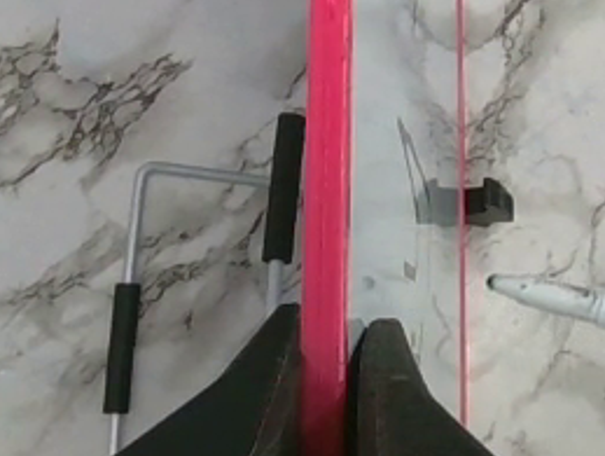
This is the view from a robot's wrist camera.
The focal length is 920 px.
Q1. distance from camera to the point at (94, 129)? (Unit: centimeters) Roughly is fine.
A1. 39 cm

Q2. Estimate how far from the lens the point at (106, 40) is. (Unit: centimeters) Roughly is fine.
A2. 40 cm

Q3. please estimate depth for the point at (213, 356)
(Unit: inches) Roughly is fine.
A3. 15 in

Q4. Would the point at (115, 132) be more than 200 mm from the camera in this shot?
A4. yes

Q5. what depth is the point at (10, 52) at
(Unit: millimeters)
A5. 387 mm

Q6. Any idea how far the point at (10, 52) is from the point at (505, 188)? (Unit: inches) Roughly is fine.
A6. 9 in

